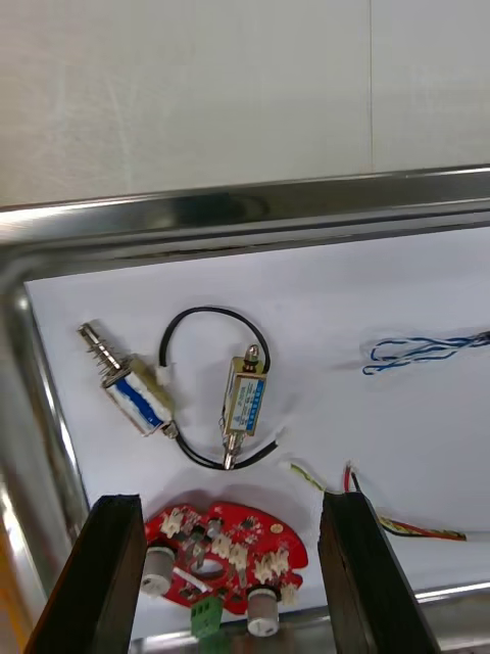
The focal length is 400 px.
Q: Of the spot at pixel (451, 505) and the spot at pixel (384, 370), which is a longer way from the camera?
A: spot at pixel (451, 505)
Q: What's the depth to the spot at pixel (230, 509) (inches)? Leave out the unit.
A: 7.3
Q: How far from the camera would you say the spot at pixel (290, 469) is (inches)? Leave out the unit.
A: 7.8
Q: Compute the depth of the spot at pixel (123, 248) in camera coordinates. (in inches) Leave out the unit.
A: 6.0
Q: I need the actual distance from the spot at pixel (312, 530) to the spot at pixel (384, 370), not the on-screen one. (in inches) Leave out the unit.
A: 3.9
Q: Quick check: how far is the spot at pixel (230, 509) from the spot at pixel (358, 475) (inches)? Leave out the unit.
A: 2.7
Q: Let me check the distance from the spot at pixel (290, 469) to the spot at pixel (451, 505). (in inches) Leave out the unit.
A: 3.8
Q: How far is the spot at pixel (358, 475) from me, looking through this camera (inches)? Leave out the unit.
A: 8.1
